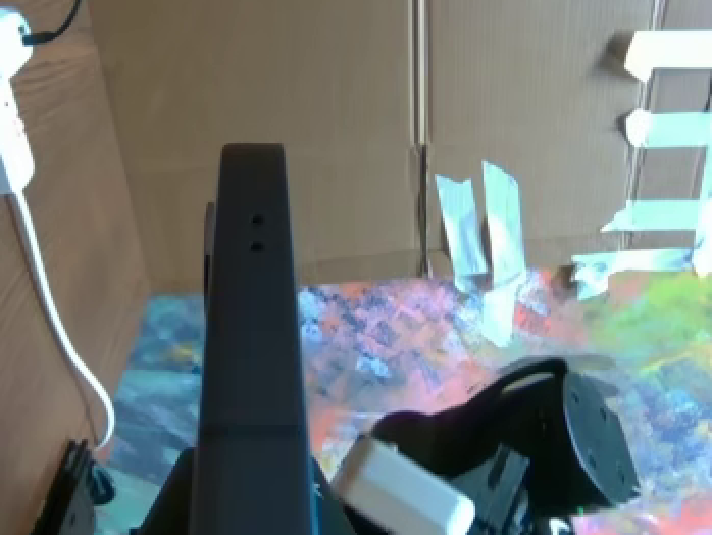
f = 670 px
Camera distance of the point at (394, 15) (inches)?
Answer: Around 34.2 inches.
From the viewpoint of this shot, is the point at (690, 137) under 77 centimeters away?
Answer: Nope.
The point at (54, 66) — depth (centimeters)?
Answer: Around 69.8 centimeters.
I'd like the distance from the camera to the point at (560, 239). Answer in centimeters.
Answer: Around 104.3 centimeters.
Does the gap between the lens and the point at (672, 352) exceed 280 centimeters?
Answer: Nope.
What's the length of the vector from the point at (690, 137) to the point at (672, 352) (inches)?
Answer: Around 14.4 inches.
